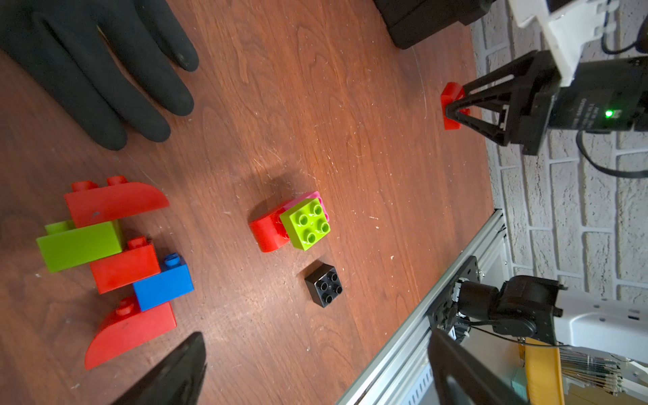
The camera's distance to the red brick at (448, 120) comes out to 34 cm.
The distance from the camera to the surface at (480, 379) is 7 cm.
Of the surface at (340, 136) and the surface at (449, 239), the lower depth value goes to the surface at (340, 136).
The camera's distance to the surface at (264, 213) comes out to 23 cm.
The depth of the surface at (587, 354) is 65 cm.
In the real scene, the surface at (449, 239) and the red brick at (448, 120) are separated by 23 cm, point to point.
